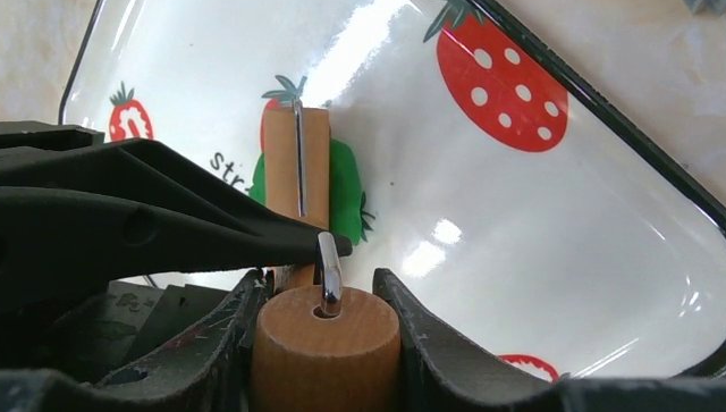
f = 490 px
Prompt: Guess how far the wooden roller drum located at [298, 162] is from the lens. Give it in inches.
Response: Roughly 7.7 in.

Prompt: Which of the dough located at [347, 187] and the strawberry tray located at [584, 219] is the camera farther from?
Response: That's the dough.

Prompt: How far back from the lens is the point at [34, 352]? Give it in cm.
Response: 11.8 cm from the camera.

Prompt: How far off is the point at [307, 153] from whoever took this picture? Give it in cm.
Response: The depth is 19.9 cm.

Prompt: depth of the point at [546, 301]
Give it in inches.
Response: Somewhere near 8.4 in.

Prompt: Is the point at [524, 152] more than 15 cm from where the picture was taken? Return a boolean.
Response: true

